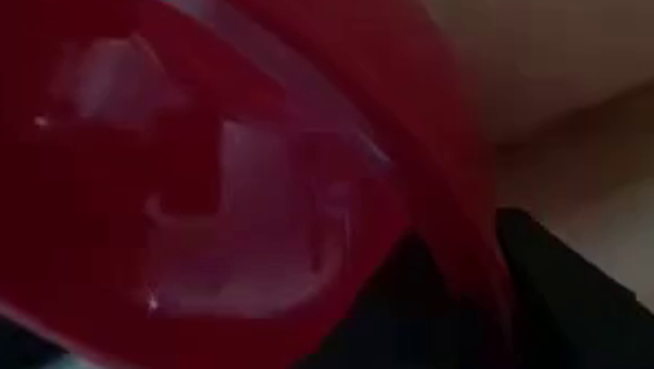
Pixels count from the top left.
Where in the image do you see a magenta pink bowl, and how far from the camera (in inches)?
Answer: column 99, row 97, 5.6 in
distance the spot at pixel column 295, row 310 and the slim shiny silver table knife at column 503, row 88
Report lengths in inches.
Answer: not in this picture
